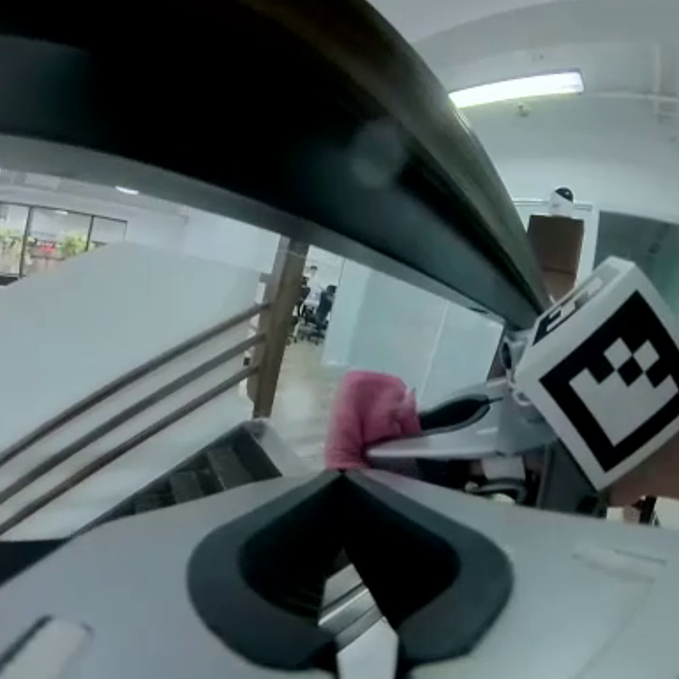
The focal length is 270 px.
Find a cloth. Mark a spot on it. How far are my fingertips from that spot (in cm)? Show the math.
Where the fingertips would meet: pixel (357, 468), depth ≈ 11.0 cm
Cloth: pixel (367, 417), depth ≈ 17.3 cm
Forward = object depth − fingertip depth = 17.3 − 11.0 = 6.3 cm
Right of the fingertips ≈ 1.1 cm
Down from the fingertips ≈ -0.6 cm
Total distance = √(forward² + right² + down²) = √(6.3² + 1.1² + (-0.6)²) = 6.4 cm
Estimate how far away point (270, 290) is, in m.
1.474
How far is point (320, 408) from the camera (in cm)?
202.0
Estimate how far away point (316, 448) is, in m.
1.445
